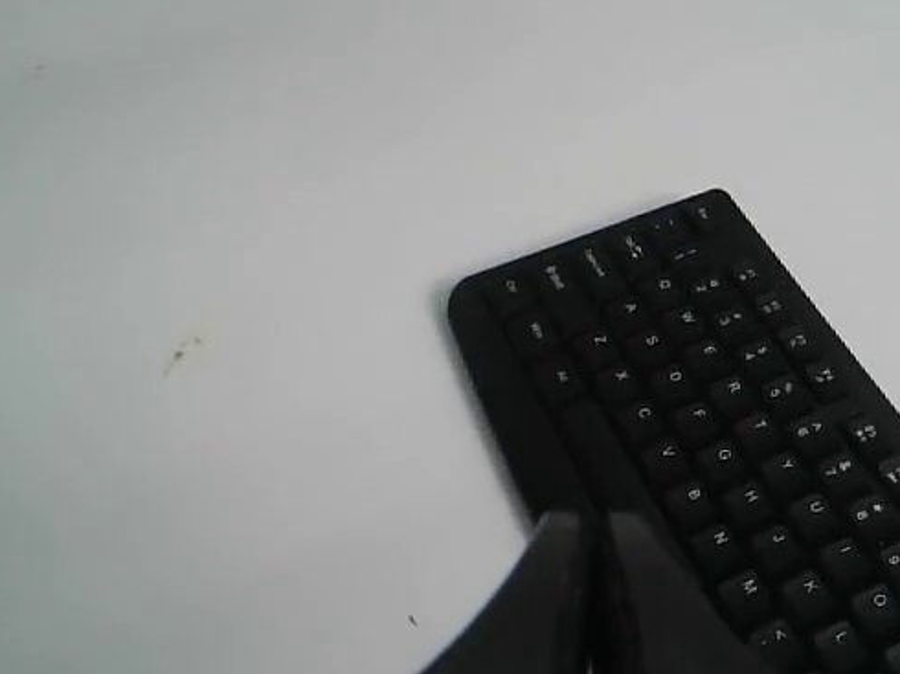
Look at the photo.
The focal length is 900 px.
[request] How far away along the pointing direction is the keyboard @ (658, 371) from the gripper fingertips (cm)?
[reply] The keyboard @ (658, 371): 23.8 centimeters.
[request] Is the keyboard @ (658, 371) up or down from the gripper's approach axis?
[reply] You'd move down.
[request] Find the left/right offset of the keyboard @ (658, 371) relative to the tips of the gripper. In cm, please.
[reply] Maybe 3.2 centimeters to the right.
